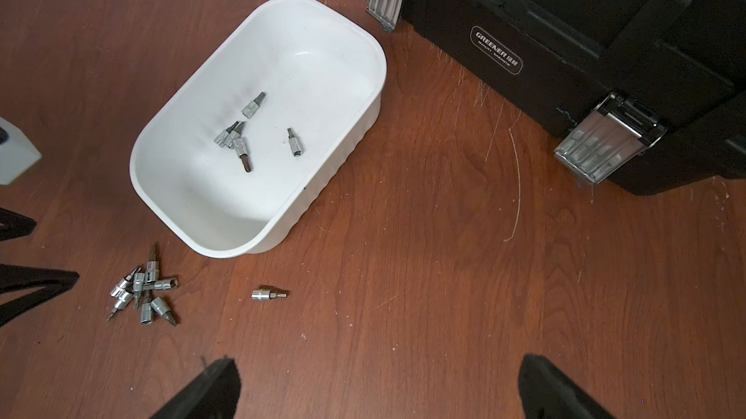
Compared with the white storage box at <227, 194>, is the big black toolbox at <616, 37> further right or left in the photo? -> right
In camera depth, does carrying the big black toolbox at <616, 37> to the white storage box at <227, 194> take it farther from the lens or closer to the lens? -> farther
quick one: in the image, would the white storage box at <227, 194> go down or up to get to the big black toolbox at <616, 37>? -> up
